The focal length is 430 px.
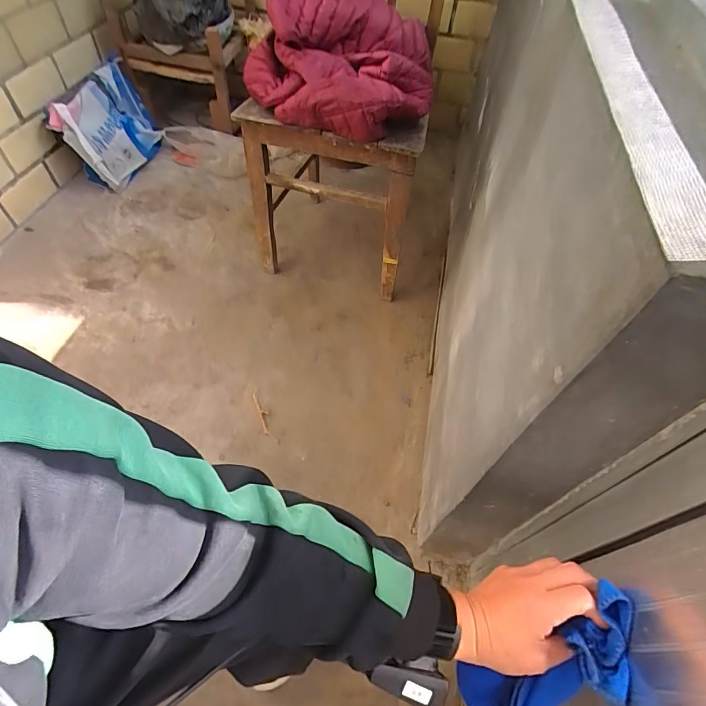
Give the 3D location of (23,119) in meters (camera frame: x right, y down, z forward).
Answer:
(-1.119, -0.795, 1.383)

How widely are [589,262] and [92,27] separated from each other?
7.297ft

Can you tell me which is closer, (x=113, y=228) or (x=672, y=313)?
(x=672, y=313)

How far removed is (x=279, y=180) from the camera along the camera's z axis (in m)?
1.07

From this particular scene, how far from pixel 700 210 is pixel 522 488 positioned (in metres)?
0.35

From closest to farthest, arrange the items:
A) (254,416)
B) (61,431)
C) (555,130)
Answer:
1. (61,431)
2. (555,130)
3. (254,416)

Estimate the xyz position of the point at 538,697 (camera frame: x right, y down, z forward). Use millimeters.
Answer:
(177, 331, 428)

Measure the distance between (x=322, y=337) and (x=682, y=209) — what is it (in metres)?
0.99

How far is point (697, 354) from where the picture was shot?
286 mm

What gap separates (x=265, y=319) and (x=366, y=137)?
0.57m

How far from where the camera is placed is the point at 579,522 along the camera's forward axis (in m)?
0.48

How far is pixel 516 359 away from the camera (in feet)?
1.56

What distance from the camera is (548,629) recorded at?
0.38 meters

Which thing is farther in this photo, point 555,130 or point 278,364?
point 278,364

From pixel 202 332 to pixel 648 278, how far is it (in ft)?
3.70

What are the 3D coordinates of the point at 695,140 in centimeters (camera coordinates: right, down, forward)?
(26.5, -16.5, 33.7)

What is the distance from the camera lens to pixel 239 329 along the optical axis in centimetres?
122.1

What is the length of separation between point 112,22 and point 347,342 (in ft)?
5.56

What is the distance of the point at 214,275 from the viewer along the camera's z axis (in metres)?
1.30

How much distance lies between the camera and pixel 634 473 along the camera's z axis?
39.8 centimetres

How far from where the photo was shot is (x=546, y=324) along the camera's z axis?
406mm

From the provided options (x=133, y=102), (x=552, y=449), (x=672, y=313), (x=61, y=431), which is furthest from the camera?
(x=133, y=102)

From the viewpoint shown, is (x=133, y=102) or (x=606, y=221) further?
(x=133, y=102)
